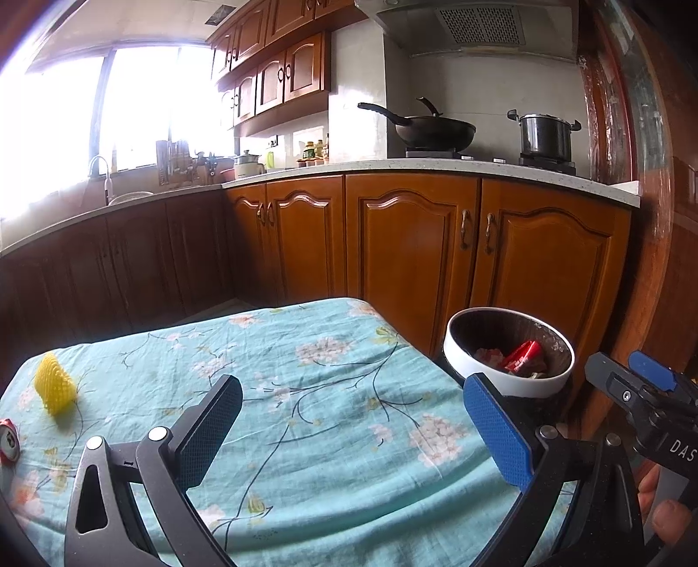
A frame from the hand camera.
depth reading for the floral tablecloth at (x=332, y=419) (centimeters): 25.7
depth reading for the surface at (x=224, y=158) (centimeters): 157.7
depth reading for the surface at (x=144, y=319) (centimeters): 115.2
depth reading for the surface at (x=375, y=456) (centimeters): 21.2
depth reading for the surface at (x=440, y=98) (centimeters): 100.9
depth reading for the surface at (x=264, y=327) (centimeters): 43.6
